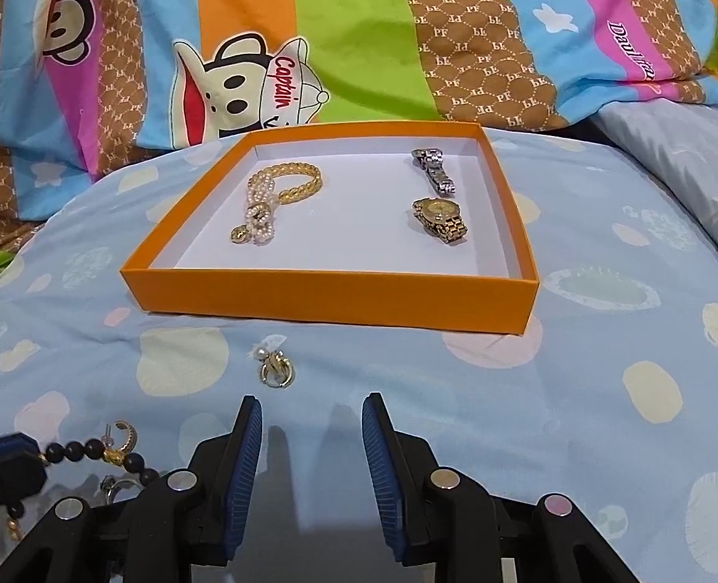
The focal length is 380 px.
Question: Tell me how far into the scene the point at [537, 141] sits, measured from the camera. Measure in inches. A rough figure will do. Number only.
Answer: 13

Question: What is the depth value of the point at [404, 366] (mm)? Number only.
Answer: 158

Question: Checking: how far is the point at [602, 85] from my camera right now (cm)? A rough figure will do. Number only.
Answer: 34

